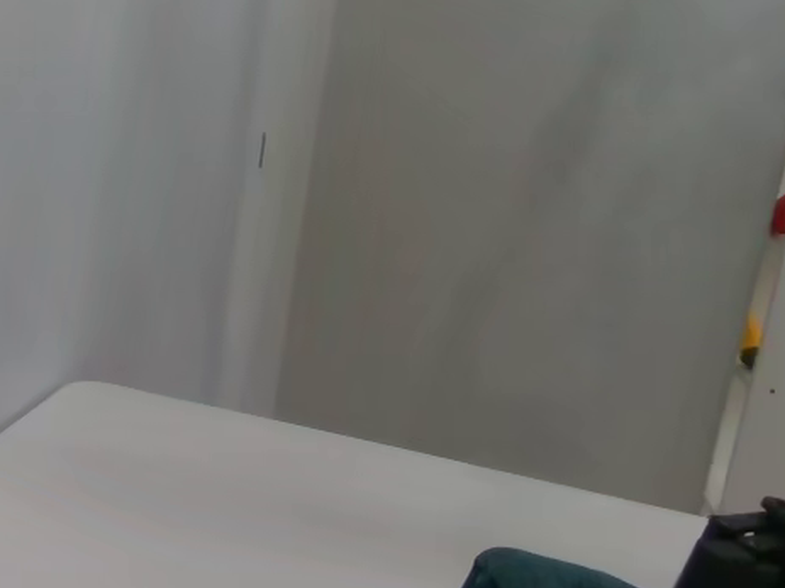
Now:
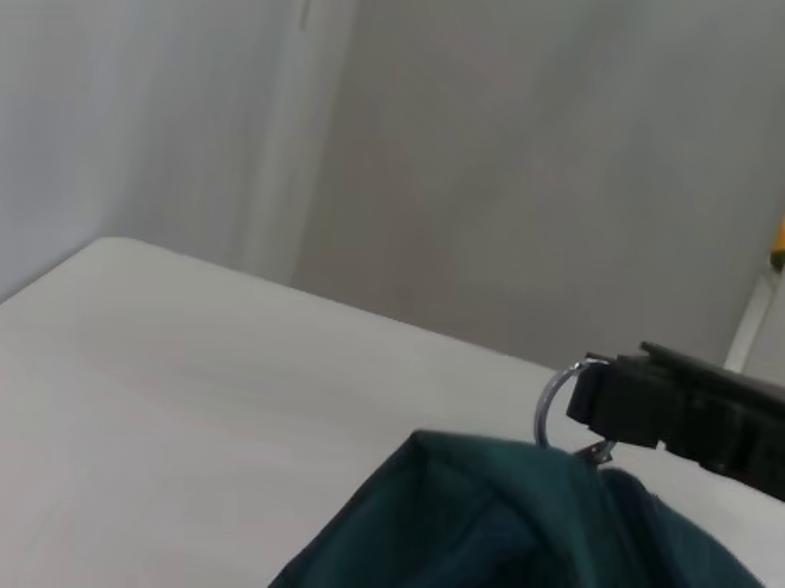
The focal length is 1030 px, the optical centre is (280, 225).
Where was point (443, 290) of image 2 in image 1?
[423, 412]
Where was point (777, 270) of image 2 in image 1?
[748, 367]
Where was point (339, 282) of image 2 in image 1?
[320, 411]
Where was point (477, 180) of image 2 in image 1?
[445, 299]
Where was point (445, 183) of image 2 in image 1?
[414, 305]
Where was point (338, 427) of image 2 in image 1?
[310, 552]
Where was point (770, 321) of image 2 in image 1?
[748, 418]
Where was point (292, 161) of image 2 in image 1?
[261, 294]
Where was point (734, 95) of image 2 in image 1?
[683, 200]
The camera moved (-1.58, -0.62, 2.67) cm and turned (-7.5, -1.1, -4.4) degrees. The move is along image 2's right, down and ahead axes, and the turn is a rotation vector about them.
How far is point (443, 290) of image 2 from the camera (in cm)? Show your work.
Same point in image 1: (423, 412)
Lens distortion: small
Corrected for the turn = (423, 412) rotated by (7.5, 1.1, 4.4) degrees = (431, 287)
Disparity in x = 431 - 443 = -12 px
Pixels from centre = 431 - 280 = 151 px
Depth = (focal length · move right - pixels from centre · move ahead) / disparity = (1030 · (-1.58) - 151 · 2.67) / (-12) = (-1627.4 - 403.17) / (-12) = -2030.57 / (-12) = 169.2 cm
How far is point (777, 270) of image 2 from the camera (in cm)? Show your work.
Same point in image 1: (748, 367)
Lens distortion: small
Corrected for the turn = (748, 367) rotated by (7.5, 1.1, 4.4) degrees = (759, 268)
Disparity in x = 759 - 777 = -18 px
Pixels from centre = 759 - 280 = 479 px
Depth = (focal length · move right - pixels from centre · move ahead) / disparity = (1030 · (-1.58) - 479 · 2.67) / (-18) = (-1627.4 - 1278.93) / (-18) = -2906.33 / (-18) = 161.5 cm
